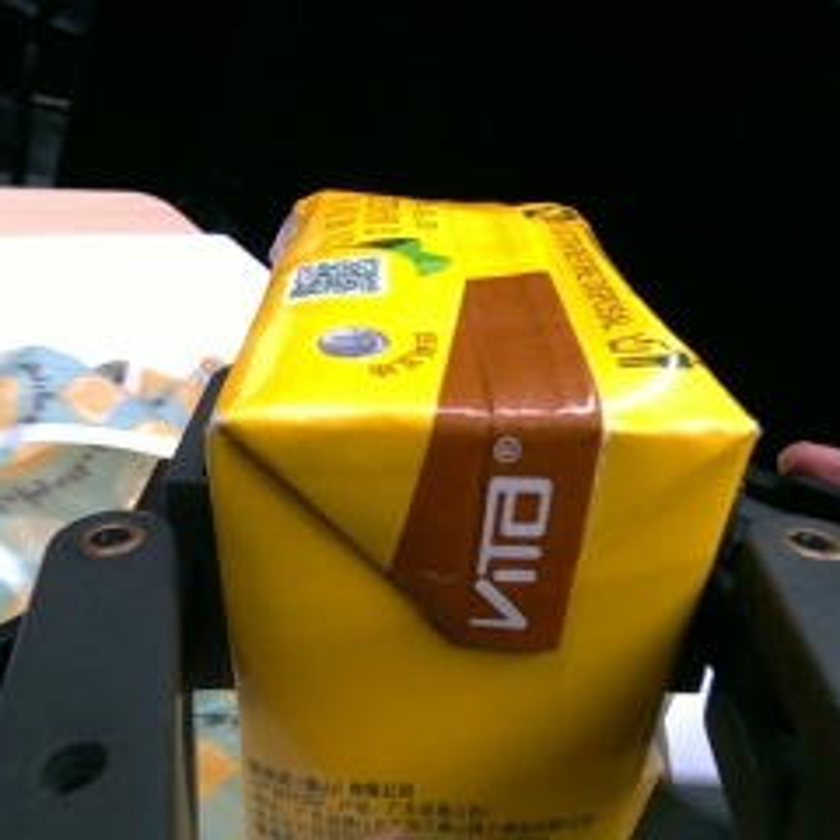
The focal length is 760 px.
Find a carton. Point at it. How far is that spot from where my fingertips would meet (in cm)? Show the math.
Where the fingertips would meet: at (435, 433), depth ≈ 11.2 cm
Carton: at (467, 526), depth ≈ 6.7 cm
Forward = object depth - fingertip depth = 6.7 - 11.2 = -4.5 cm
Right of the fingertips ≈ -0.1 cm
Down from the fingertips ≈ 0.7 cm
Straight-line distance = √(forward² + right² + down²) = √((-4.5)² + (-0.1)² + 0.7²) = 4.6 cm
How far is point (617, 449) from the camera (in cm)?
6.4
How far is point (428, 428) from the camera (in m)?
0.064
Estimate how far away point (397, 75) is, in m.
1.170
